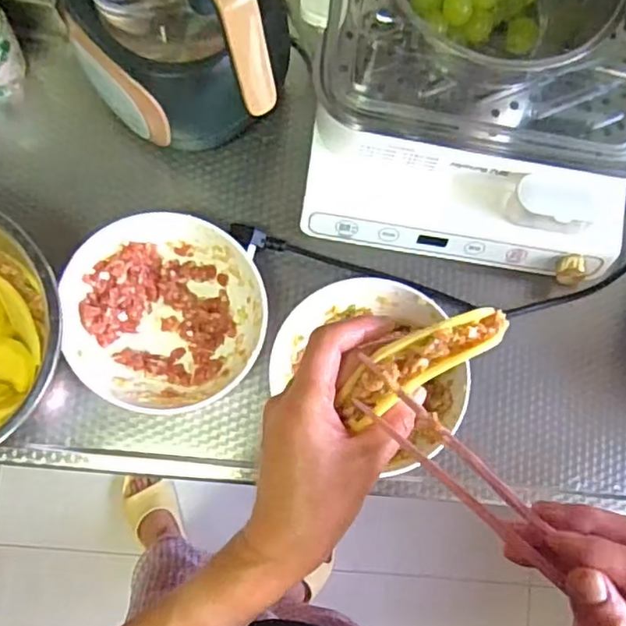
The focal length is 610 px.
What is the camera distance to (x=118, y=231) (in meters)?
0.58

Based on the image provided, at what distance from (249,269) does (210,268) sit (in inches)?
1.88

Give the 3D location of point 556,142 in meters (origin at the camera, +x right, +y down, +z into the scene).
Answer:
(0.214, -0.147, 0.550)

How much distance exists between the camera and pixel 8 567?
124.6 cm

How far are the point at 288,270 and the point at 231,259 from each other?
6.7cm

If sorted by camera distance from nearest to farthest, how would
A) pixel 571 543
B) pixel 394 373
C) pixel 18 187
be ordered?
pixel 571 543 → pixel 394 373 → pixel 18 187

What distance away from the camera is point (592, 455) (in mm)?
601

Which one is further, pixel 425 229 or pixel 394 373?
pixel 425 229

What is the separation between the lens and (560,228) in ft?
1.93

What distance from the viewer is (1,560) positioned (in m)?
1.25

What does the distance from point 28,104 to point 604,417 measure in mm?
674

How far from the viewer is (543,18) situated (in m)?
0.56

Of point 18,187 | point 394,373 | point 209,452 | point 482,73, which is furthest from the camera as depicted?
point 18,187

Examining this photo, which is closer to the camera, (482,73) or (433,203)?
(482,73)

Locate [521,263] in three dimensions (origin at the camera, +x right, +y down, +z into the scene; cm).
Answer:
(20.8, -4.8, 61.1)

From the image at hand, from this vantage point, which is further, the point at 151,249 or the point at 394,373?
the point at 151,249

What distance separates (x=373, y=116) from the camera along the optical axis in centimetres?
55.7

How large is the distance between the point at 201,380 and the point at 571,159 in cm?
38.6

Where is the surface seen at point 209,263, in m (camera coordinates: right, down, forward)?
(-0.098, -0.044, 0.602)

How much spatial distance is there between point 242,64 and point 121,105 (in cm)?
15.6

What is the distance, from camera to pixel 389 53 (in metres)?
0.56

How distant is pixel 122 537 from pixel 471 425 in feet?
3.01

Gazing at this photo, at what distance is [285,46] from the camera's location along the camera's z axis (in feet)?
2.02
